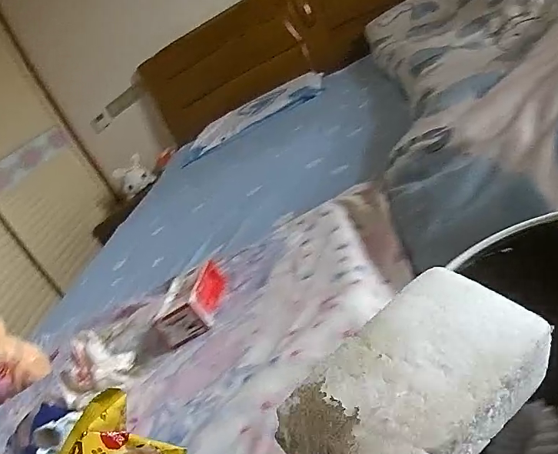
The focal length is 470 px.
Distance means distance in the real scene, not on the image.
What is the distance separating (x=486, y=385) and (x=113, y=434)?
0.145 metres

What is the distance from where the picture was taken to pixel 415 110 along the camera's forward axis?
0.719 meters

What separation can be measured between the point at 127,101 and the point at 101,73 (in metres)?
0.242

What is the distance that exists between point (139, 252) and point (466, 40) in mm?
972

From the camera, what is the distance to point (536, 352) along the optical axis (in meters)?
0.115

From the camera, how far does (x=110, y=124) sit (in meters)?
2.592

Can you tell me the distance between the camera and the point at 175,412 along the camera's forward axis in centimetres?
32.5

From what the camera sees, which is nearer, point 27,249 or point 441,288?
point 441,288

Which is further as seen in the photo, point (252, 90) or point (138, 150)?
point (138, 150)

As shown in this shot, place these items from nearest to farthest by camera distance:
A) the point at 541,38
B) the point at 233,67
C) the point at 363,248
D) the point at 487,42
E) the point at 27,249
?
the point at 363,248
the point at 541,38
the point at 487,42
the point at 27,249
the point at 233,67

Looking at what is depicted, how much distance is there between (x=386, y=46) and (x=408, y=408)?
164.0 centimetres

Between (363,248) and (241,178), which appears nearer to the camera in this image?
(363,248)

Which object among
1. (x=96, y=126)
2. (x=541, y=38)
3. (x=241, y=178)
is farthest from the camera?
(x=96, y=126)

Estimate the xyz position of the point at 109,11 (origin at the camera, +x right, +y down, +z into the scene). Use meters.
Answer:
(-0.956, -1.224, 2.307)

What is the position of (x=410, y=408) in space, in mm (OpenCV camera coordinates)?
(34, 47, 112)

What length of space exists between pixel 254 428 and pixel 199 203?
1.065 metres

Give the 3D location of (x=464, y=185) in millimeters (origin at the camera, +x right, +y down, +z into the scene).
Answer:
(144, -37, 357)

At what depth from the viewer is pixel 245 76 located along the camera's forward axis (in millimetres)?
2304

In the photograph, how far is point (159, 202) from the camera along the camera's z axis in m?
1.678

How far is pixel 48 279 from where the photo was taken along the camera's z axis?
2.114 metres

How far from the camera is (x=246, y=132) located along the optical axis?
1909 mm

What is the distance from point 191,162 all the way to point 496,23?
1.345 m

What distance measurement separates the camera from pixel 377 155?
0.852 metres
